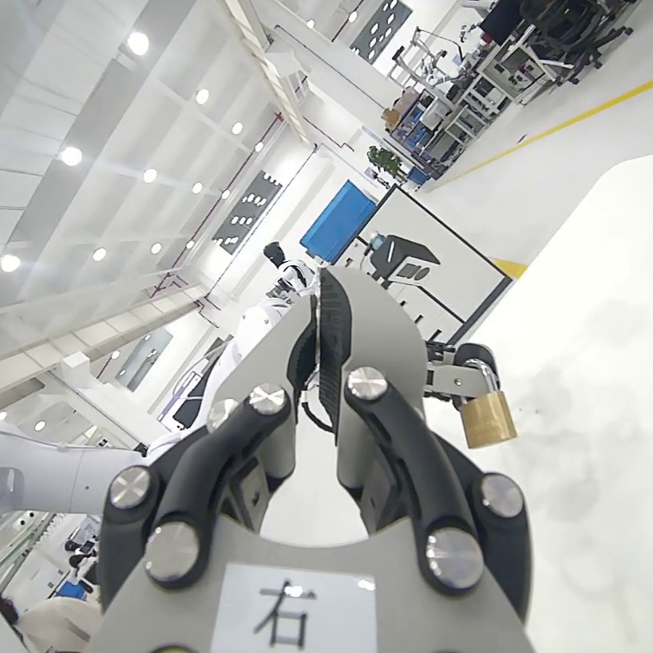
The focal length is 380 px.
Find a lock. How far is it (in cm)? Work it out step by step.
Pixel: (487, 417)
Endpoints: (459, 407), (504, 396)
Span in the image = √((504 − 459)² + (407 − 396)²) = 46 px
True span ≈ 3.6 cm
Depth = focal length × true span ÷ span in the image = 380 × 3.6 ÷ 46 = 29.7 cm
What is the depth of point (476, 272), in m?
2.17
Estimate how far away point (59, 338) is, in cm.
531.2
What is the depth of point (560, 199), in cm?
225.8
